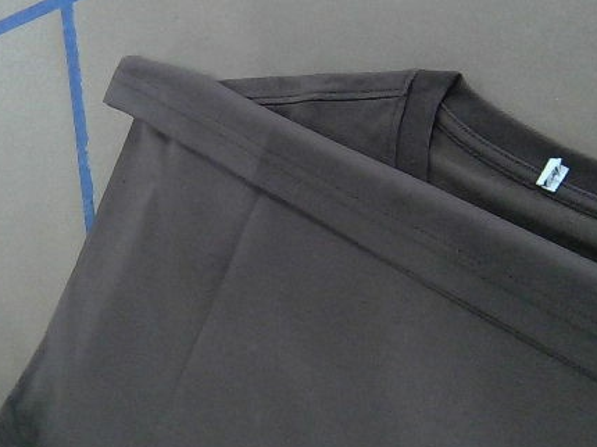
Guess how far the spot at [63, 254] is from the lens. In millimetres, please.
about 400 millimetres
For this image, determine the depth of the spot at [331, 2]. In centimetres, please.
about 34 centimetres
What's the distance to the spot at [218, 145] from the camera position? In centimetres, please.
about 36 centimetres
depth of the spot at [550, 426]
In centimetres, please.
about 29 centimetres
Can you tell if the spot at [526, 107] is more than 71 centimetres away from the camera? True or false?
false
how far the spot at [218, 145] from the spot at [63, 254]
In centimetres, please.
about 13 centimetres
